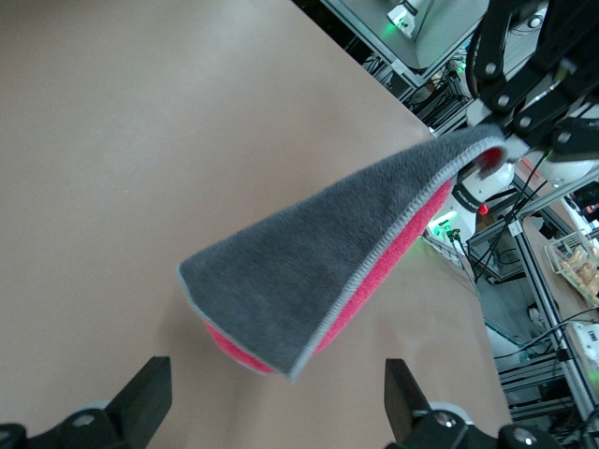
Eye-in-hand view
What distance lies between the towel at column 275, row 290 and the tips of the gripper?
Answer: About 116 mm
